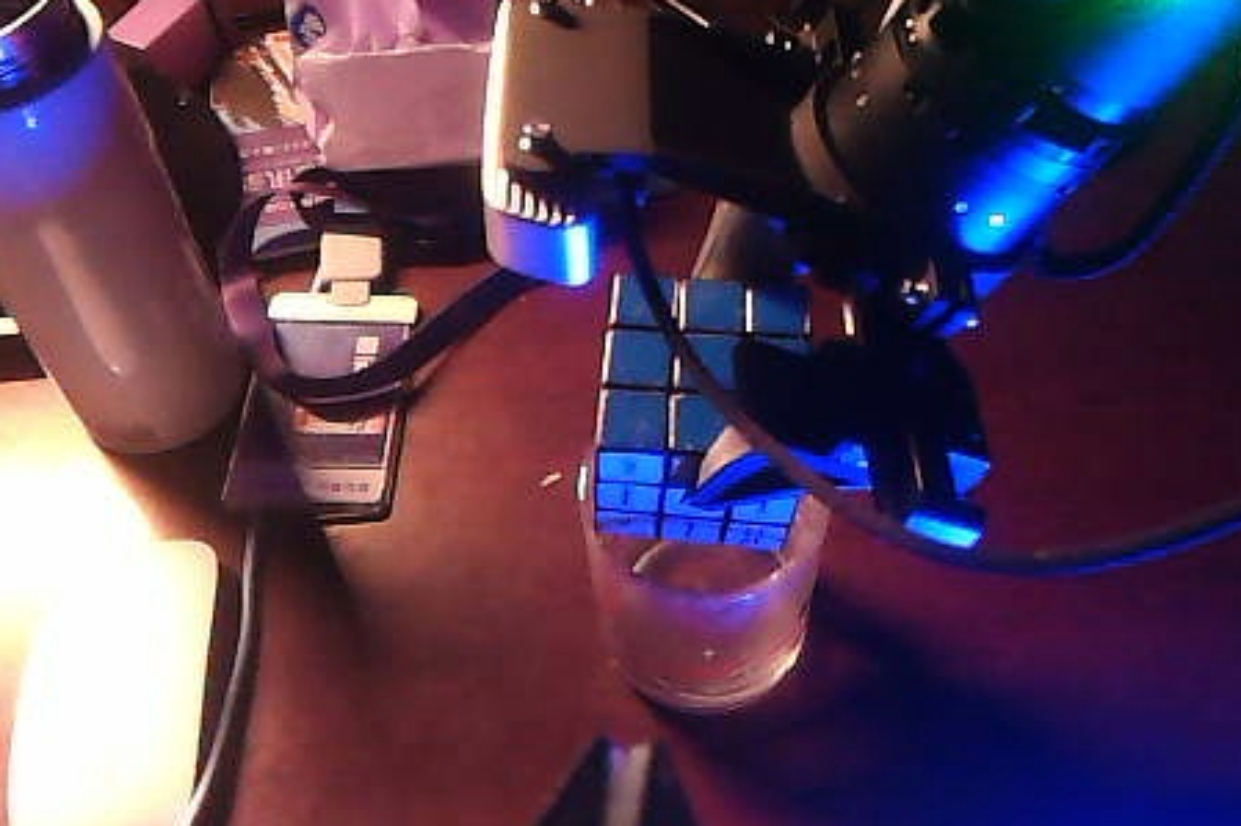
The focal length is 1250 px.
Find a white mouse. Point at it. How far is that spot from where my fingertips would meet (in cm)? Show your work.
Where the fingertips would meet: at (625, 762), depth: about 9.5 cm
White mouse: at (106, 733), depth: about 41.0 cm
Forward = object depth - fingertip depth = 41.0 - 9.5 = 31.5 cm
Right of the fingertips: about -19.9 cm
Down from the fingertips: about 11.6 cm
Total distance = sqrt(forward^2 + right^2 + down^2) = sqrt(31.5^2 + (-19.9)^2 + 11.6^2) = 39.0 cm
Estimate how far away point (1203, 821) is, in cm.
41.7
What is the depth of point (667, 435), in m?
0.331
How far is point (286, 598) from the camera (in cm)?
45.7
